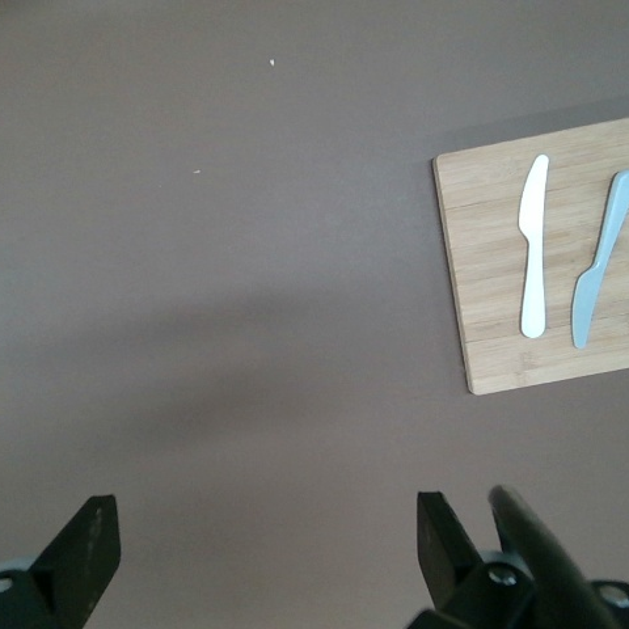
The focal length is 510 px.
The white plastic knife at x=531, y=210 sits 42.3 cm from the gripper's fingertips.
